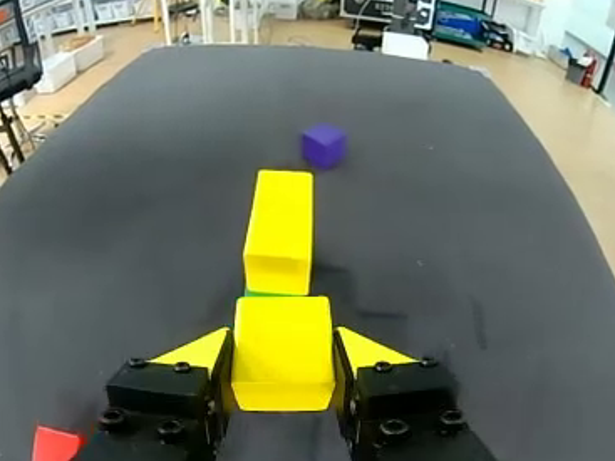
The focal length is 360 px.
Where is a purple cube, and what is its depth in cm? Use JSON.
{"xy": [324, 141], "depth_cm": 33.2}
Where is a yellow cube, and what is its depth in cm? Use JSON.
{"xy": [282, 207], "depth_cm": 17.7}
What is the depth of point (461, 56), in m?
3.038
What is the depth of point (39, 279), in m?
0.234
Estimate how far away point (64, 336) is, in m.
0.202
